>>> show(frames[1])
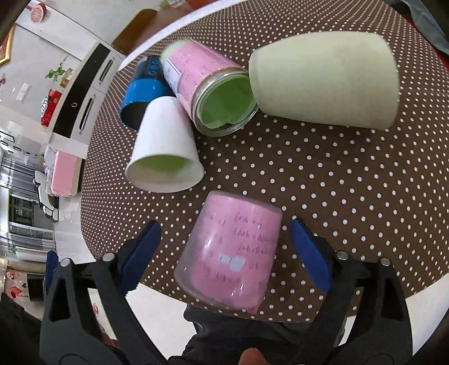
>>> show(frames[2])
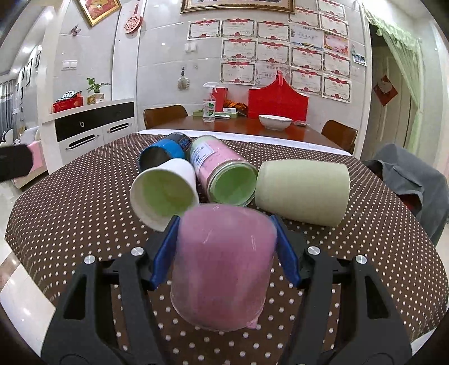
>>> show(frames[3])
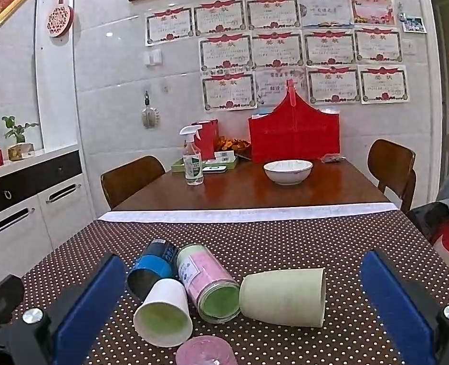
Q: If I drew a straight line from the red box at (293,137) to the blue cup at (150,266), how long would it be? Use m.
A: 1.018
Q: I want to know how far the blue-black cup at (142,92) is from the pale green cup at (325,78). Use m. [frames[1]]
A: 0.191
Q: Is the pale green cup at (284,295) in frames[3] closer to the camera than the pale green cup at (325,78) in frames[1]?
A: No
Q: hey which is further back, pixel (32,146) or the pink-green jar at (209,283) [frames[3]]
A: pixel (32,146)
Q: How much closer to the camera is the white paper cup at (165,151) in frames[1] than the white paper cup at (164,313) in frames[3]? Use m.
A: 0.228
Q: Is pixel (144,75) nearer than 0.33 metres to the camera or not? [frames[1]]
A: Yes
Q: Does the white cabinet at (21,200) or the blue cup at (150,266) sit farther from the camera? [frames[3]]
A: white cabinet
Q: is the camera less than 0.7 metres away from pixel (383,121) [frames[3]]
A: No
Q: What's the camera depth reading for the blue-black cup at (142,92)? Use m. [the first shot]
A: 0.176
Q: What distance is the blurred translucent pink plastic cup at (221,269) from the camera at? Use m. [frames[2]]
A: 0.073
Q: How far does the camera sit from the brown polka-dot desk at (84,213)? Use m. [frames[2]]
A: 0.179
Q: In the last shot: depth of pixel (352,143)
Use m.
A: 1.437
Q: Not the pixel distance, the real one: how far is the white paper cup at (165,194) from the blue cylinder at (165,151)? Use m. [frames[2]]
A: 0.079
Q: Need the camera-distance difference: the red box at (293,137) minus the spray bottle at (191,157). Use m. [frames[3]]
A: 0.220
